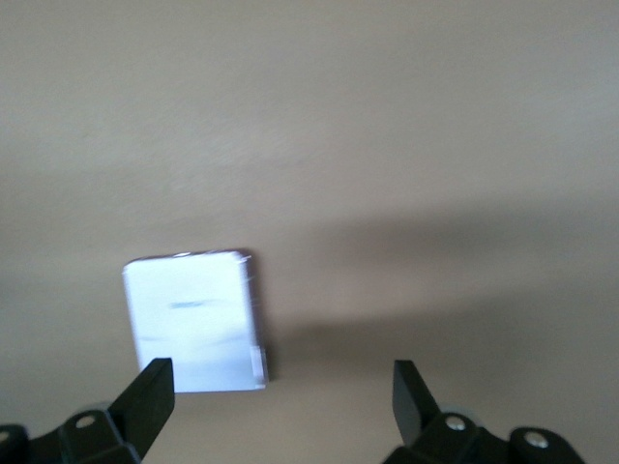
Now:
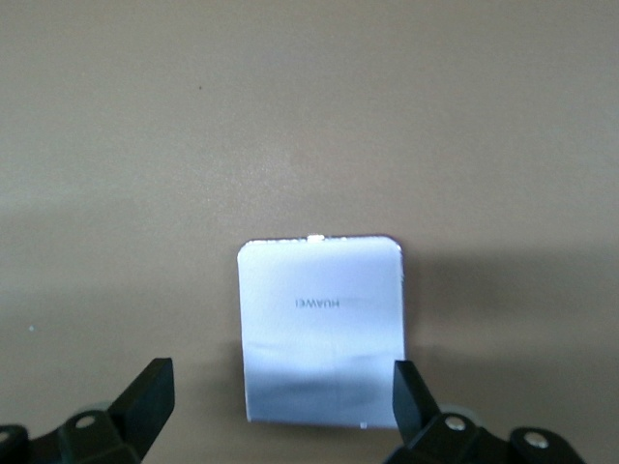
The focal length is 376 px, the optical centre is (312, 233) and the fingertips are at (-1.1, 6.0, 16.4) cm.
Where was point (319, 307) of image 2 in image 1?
[187, 308]
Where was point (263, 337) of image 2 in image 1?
[149, 333]
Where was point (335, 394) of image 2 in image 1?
[208, 370]
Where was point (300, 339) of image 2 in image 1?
[175, 332]
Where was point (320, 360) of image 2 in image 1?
[191, 346]
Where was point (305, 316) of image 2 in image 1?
[177, 315]
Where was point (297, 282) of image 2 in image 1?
[169, 290]
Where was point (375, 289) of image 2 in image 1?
[226, 292]
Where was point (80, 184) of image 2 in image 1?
out of view
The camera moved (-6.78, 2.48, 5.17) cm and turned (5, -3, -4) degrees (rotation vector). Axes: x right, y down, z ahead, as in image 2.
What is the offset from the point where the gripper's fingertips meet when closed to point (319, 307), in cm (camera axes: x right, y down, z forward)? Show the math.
In image 1: (187, 308)
Lens distortion: small
Corrected for the turn = (187, 308) rotated by (-5, 3, 4) degrees = (200, 333)
Disparity in x = 200 - 319 = -119 px
Pixels from centre = 200 - 312 = -112 px
Depth = (focal length * move right - pixels from centre * move ahead) / disparity = (376 * (-6.78) - (-112) * 5.17) / (-119) = (-2549.28 - (-579.04)) / (-119) = -1970.24 / (-119) = 16.6 cm
Right of the camera = (x - centre x) * depth / focal length = (319 - 312) * 16.6 / 376 = 0.3 cm
Down from the camera = (y - centre y) * depth / focal length = (307 - 233) * 16.6 / 376 = 3.3 cm
From the fingertips = (right, down, depth) - fingertips = (0.3, 3.3, 16.6) - (-1.1, 6.0, 16.4) = (1.4, -2.7, 0.2) cm
Between the fingers? no
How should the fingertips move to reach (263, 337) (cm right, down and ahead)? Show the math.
In image 1: (149, 333)
Lens distortion: small
Corrected for the turn = (149, 333) rotated by (-5, 3, 4) degrees = (160, 355)
Disparity in x = 160 - 263 = -103 px
Pixels from centre = 160 - 312 = -152 px
Depth = (focal length * move right - pixels from centre * move ahead) / disparity = (376 * (-6.78) - (-152) * 5.17) / (-103) = (-2549.28 - (-785.84)) / (-103) = -1763.44 / (-103) = 17.1 cm
Right of the camera = (x - centre x) * depth / focal length = (263 - 312) * 17.1 / 376 = -2.2 cm
Down from the camera = (y - centre y) * depth / focal length = (337 - 233) * 17.1 / 376 = 4.7 cm
From the fingertips = (right, down, depth) - fingertips = (-2.2, 4.7, 17.1) - (-1.1, 6.0, 16.4) = (-1.1, -1.3, 0.7) cm
Between the fingers? maybe
